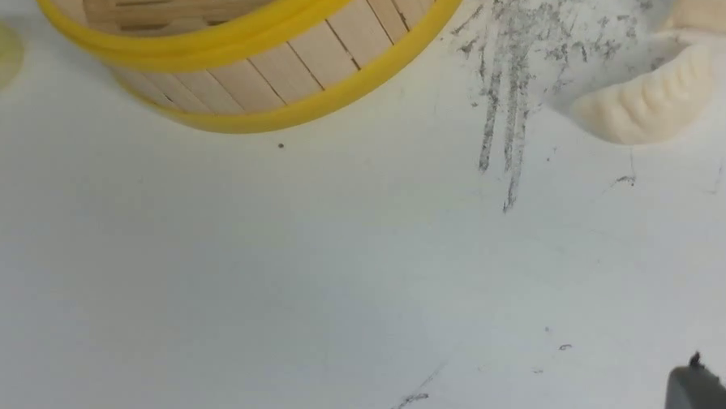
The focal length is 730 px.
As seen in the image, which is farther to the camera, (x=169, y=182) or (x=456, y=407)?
(x=169, y=182)

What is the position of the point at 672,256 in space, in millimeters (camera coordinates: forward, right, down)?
(264, 115, 19)

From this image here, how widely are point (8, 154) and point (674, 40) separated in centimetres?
35.7

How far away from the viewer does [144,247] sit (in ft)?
1.21

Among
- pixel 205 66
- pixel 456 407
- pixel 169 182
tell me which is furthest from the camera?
pixel 169 182

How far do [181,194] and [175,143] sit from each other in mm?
31

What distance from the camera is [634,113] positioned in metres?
0.27

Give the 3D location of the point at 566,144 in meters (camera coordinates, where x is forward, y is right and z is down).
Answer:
(0.301, 0.084, -0.025)

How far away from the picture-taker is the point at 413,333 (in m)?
0.29

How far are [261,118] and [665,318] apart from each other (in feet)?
0.66

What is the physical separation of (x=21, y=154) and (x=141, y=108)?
0.08 m

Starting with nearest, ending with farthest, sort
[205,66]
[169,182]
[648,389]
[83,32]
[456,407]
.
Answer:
[648,389], [456,407], [205,66], [83,32], [169,182]

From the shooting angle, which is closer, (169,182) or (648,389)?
(648,389)

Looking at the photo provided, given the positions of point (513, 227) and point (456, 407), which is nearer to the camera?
point (456, 407)

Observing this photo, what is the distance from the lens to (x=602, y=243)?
0.28 meters

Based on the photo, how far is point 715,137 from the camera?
0.907ft

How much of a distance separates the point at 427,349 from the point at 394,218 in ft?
0.20

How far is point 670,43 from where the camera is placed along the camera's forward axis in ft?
0.99

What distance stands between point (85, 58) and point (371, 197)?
0.21 metres

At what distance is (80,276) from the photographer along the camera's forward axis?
0.38 metres

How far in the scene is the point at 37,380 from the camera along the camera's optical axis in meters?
0.36

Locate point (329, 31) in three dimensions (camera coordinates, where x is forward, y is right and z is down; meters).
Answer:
(0.313, -0.013, -0.072)

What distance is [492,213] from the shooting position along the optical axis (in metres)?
0.30
